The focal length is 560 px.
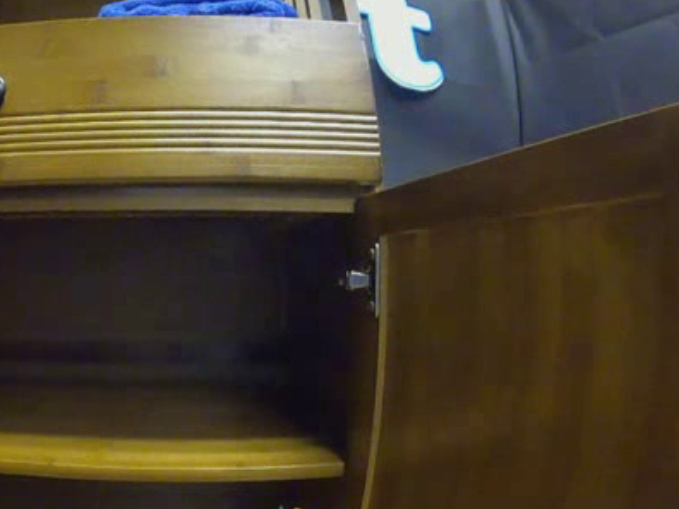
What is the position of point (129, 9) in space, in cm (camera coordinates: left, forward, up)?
(18.1, 45.7, 27.4)

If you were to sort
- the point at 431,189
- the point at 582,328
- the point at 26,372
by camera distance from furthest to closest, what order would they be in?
1. the point at 26,372
2. the point at 431,189
3. the point at 582,328

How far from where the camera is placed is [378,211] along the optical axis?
0.398m

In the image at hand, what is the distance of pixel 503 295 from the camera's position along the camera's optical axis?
0.277m

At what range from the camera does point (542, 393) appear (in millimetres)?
243

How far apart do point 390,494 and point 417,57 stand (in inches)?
41.30

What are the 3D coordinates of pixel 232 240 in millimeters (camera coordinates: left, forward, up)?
(150, 760, 22)

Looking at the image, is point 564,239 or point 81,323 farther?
point 81,323

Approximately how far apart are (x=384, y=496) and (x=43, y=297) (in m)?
0.544

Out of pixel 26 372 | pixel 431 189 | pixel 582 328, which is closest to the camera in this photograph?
pixel 582 328

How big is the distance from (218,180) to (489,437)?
0.259 meters

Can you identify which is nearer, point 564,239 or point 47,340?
point 564,239

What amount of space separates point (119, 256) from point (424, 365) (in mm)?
510

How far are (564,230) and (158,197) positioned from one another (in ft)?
0.890

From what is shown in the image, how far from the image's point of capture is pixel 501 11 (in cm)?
130.5

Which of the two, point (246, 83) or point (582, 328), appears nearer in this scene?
point (582, 328)

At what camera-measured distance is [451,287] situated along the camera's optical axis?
0.319 meters

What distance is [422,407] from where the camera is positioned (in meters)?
0.339

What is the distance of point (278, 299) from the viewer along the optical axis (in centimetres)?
77.7

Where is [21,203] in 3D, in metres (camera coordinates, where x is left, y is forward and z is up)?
(0.224, 0.342, 0.045)

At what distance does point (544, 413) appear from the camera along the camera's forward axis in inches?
9.45

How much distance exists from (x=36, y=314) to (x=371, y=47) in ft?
2.949

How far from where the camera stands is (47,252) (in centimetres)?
66.4
